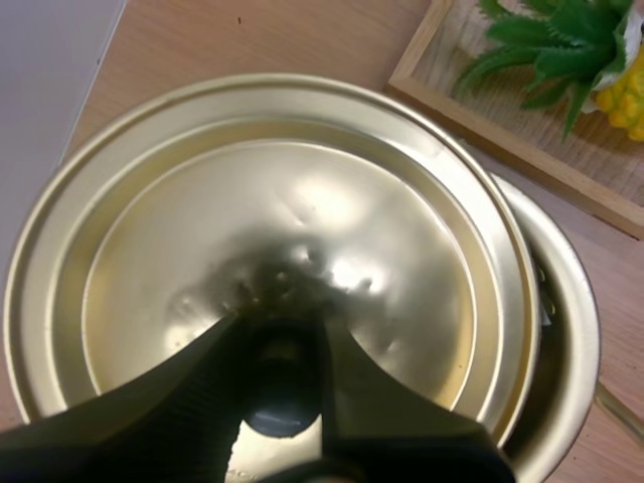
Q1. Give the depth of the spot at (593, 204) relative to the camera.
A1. 19.4 centimetres

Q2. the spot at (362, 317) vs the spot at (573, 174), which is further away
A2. the spot at (573, 174)

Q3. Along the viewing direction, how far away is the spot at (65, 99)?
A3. 22.0 centimetres

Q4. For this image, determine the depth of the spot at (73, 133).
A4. 22.4 centimetres

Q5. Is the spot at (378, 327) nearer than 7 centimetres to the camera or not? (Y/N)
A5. N

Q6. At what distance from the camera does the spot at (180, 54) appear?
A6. 21.5 centimetres

